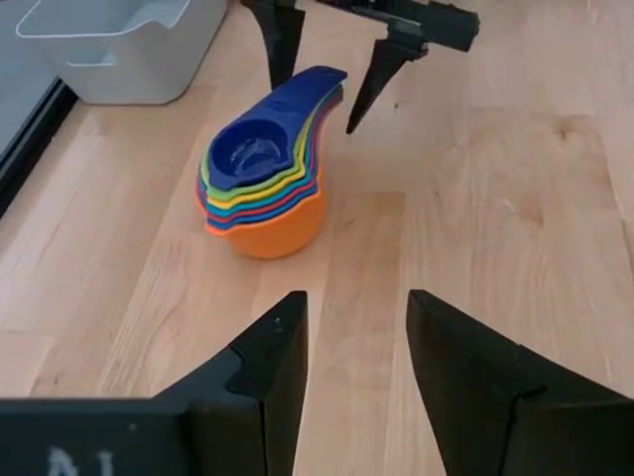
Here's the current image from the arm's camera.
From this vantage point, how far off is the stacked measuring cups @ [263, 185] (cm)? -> I'd estimate 25.5 centimeters.
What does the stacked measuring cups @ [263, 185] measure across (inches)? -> Looks like 2.8 inches.
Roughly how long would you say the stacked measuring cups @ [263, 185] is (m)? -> I make the stacked measuring cups @ [263, 185] about 0.117 meters.
